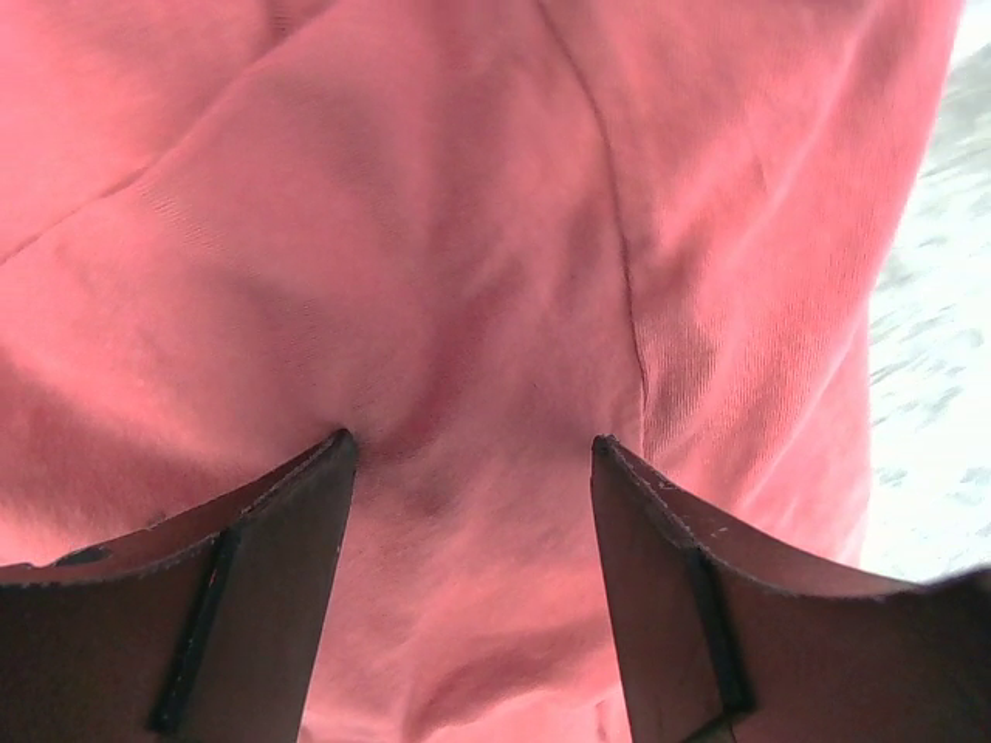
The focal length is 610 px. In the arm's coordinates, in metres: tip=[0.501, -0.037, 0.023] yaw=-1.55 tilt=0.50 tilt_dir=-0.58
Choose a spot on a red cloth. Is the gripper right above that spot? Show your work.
Red cloth: pixel (473, 232)
Where the gripper would land: (469, 447)
Offset right in the picture ≈ 0.003 m
Offset up in the picture ≈ 0.052 m
Picture right, in the arm's axes = (cos(yaw), sin(yaw)) = (cos(-1.55), sin(-1.55)) = (0.021, -1.000)
Picture up, in the arm's axes = (-sin(yaw), cos(yaw)) = (1.000, 0.021)
Move = offset right · picture right + offset up · picture up = 0.003 · (0.021, -1.000) + 0.052 · (1.000, 0.021) = (0.052, -0.002) m
Goal = tip + move = (0.501, -0.037) + (0.052, -0.002) = (0.553, -0.039) m
Distance to move = √(0.052² + (-0.002)²) = 0.052 m
Lined up (within 0.02 m)? 0.052 ≥ 0.02, so no
